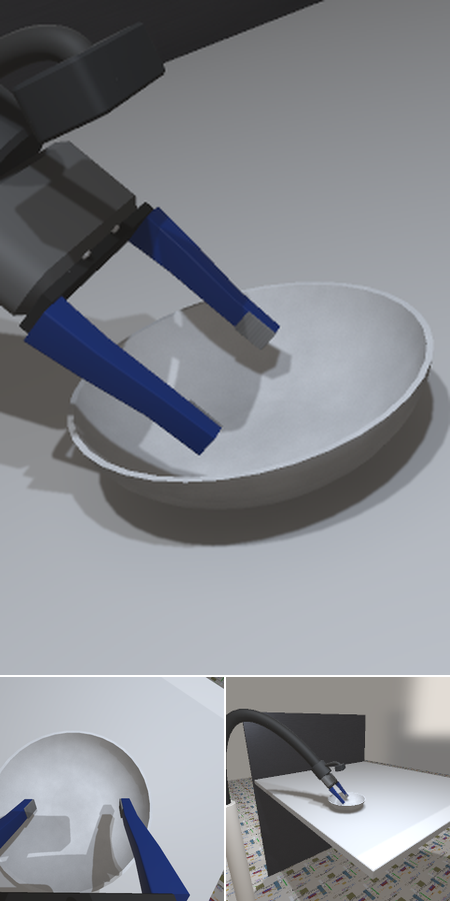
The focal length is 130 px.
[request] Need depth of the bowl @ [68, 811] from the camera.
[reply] approx. 0.164 metres
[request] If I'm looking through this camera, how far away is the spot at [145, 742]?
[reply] approx. 0.212 metres
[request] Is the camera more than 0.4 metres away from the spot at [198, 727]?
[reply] no
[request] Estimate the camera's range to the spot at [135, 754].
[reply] approx. 0.204 metres
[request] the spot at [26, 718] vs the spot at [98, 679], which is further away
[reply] the spot at [98, 679]
